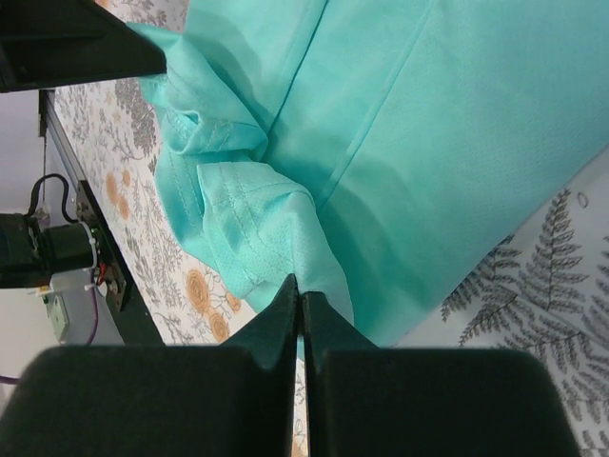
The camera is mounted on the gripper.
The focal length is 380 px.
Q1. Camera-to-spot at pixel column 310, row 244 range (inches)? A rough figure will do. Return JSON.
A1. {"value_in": 6}

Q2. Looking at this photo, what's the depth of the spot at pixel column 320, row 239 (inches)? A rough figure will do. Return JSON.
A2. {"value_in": 6}

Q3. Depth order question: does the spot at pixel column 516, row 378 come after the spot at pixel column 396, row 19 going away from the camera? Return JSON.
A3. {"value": false}

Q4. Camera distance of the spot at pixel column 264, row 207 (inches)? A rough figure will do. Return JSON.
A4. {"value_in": 7}

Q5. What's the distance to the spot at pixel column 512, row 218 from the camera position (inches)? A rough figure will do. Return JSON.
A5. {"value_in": 6}

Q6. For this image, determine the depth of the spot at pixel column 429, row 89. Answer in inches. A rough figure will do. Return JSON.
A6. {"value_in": 6}

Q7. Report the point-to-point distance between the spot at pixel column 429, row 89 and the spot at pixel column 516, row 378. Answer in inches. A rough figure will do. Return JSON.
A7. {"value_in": 6}

